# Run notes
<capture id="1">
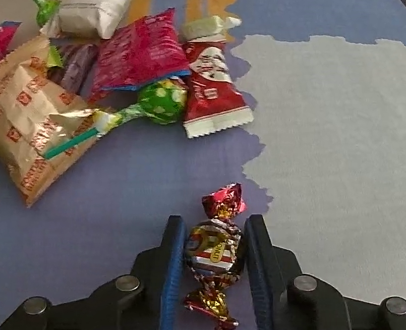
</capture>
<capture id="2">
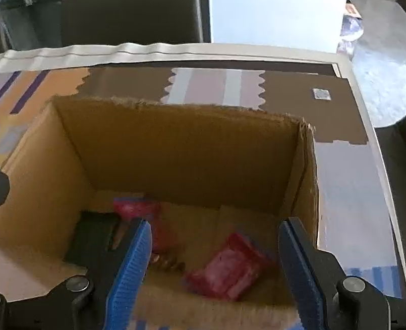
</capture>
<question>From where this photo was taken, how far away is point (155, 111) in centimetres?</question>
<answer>25.1 centimetres</answer>
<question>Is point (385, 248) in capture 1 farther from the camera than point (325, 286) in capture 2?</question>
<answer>yes</answer>
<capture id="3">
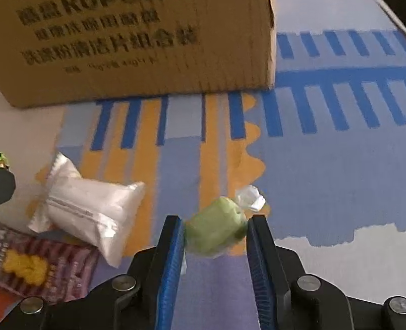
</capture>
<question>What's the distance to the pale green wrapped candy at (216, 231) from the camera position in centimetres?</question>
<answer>11.7 centimetres</answer>
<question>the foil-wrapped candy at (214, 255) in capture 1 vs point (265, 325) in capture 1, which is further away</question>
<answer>the foil-wrapped candy at (214, 255) in capture 1</answer>
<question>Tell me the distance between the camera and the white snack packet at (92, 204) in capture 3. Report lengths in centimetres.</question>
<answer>16.0 centimetres</answer>
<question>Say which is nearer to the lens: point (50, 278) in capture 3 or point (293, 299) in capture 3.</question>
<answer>point (293, 299) in capture 3</answer>
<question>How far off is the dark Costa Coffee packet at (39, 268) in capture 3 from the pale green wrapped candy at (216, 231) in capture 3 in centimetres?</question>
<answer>11.6 centimetres</answer>
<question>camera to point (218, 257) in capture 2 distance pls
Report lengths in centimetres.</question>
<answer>30.2 centimetres</answer>
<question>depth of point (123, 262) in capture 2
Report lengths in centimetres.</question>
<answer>9.4 centimetres</answer>
